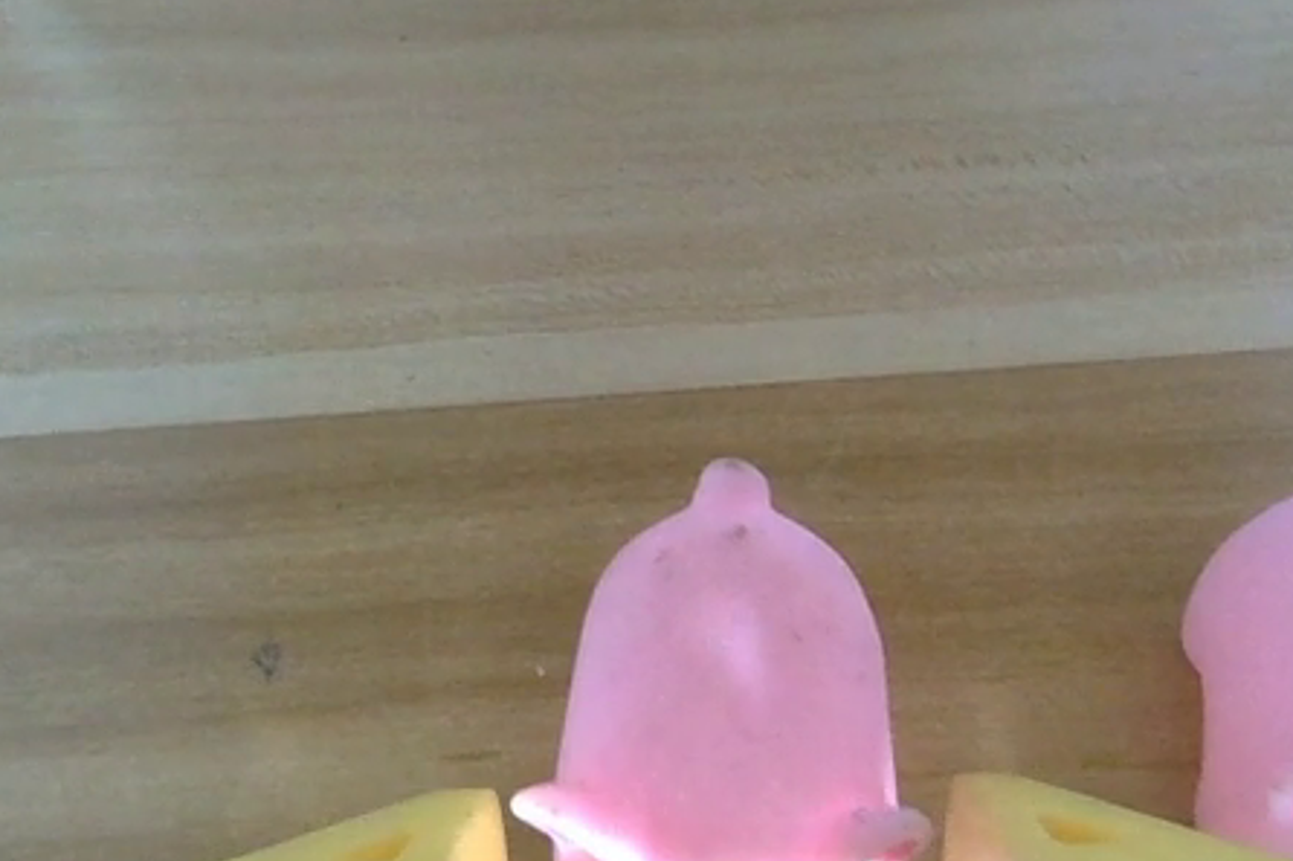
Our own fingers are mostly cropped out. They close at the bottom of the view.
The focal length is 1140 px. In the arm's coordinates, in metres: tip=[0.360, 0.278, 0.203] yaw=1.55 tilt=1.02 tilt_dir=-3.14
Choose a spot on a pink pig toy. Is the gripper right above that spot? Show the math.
Pink pig toy: pixel (726, 824)
Spot straight below the gripper: (727, 835)
Offset right in the image ≈ 0.000 m
Offset up in the image ≈ 0.000 m
Image right, in the arm's axes = (cos(yaw), sin(yaw)) = (cos(1.55), sin(1.55)) = (0.021, 1.000)
Image up, in the arm's axes = (-sin(yaw), cos(yaw)) = (-1.000, 0.021)
Move = offset right · image right + offset up · image up = 0.000 · (0.021, 1.000) + 0.000 · (-1.000, 0.021) = (0.000, 0.000) m
New position = tip + move = (0.360, 0.278) + (0.000, 0.000) = (0.360, 0.278) m
Distance to move = √(0.000² + 0.000²) = 0.000 m
Lined up (within 0.02 m)? 0.000 < 0.02, so yes
